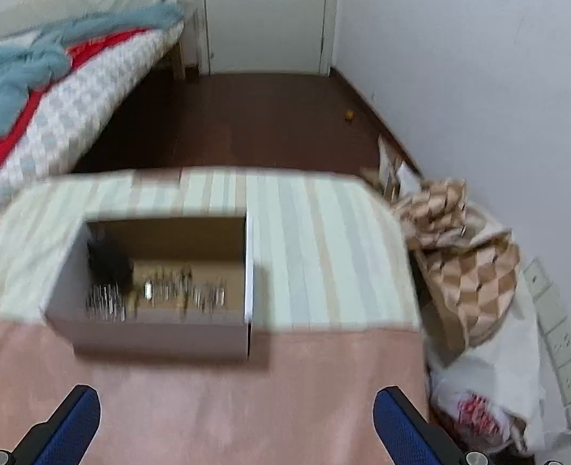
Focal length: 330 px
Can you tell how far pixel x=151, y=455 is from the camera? 20.7 cm
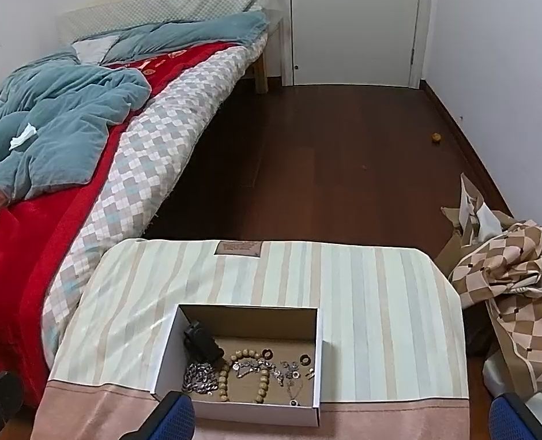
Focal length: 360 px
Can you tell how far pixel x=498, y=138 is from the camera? 120.7 cm
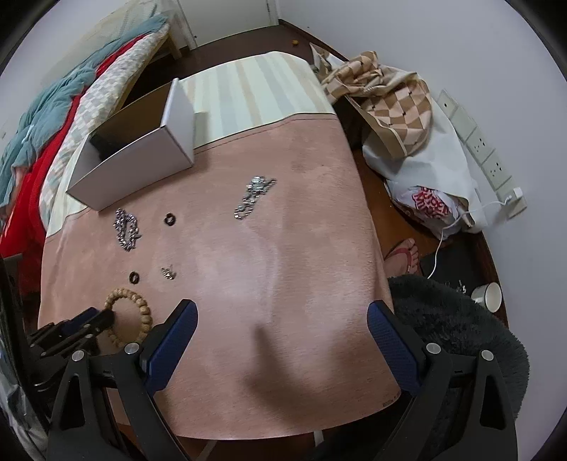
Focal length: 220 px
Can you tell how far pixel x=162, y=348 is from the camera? 6.8 cm
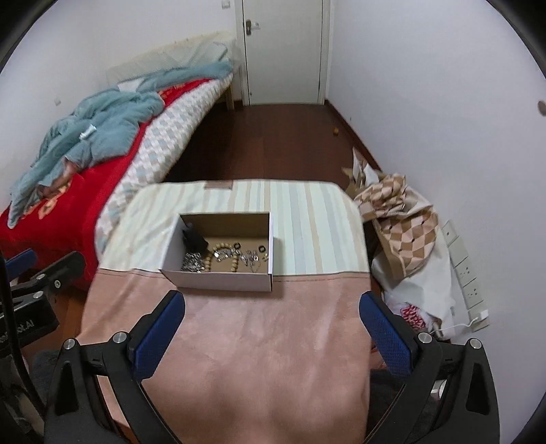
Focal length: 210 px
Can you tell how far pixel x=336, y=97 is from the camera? 173.6 cm
